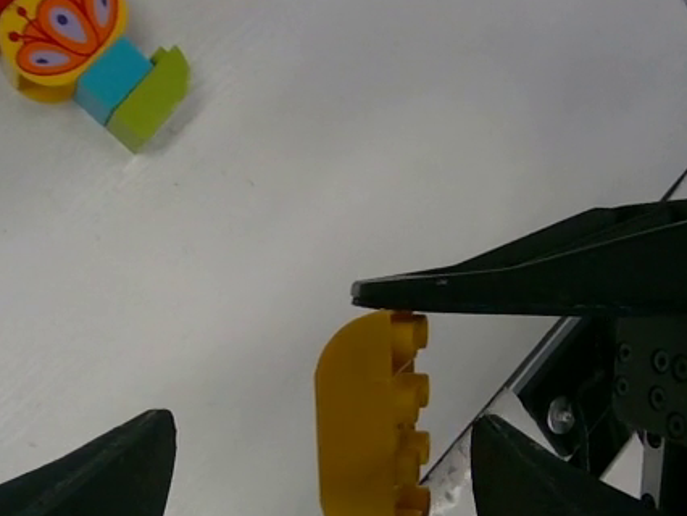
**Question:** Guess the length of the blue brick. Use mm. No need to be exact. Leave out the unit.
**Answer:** 37

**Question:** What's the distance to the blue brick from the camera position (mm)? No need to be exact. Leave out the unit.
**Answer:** 292

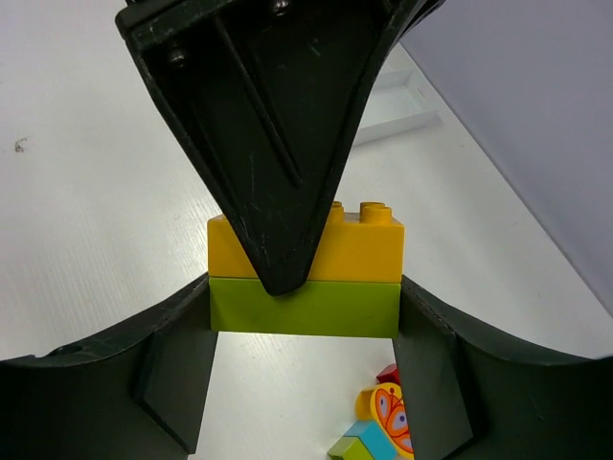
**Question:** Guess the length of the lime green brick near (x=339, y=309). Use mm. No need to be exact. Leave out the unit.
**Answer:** 64

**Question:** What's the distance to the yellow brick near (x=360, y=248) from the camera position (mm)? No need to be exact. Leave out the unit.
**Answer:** 121

